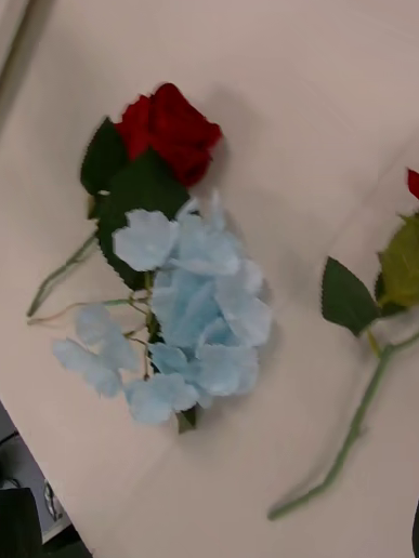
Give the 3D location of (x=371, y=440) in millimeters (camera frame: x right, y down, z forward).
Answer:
(110, 110, 282)

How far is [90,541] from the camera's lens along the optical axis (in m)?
0.43

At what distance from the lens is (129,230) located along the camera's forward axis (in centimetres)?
28.0

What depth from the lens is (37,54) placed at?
1.635 feet

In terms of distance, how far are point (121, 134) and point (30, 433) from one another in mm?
360

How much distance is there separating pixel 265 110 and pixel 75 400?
0.34 m

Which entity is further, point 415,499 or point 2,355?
point 2,355

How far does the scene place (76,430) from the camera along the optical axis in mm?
448

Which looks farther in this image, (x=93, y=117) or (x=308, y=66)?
(x=93, y=117)

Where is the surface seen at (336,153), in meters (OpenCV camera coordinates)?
(0.089, -0.089, 0.301)

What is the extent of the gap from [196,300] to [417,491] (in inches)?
7.44

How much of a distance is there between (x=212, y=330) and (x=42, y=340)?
27.1 cm

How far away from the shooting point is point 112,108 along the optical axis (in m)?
0.43

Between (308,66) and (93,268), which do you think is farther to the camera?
(93,268)

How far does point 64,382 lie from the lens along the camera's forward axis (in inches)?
18.13

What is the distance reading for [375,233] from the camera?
0.28 m

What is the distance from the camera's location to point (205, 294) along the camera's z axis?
0.29 metres

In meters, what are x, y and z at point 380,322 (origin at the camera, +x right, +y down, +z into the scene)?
(0.114, 0.029, 0.281)

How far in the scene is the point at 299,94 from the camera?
0.32 metres

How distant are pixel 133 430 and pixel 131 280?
0.533 ft

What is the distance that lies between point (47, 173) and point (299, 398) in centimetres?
36.8
